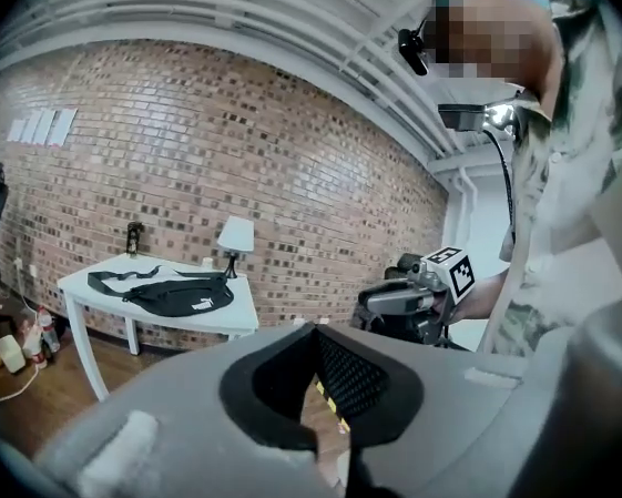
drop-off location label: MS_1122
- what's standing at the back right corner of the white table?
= a small table lamp
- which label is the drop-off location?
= MS_1122
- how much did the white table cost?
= Can't tell the table's price from a photo.
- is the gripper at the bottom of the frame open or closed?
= open
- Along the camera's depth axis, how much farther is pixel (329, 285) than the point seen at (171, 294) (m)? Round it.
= 1.0
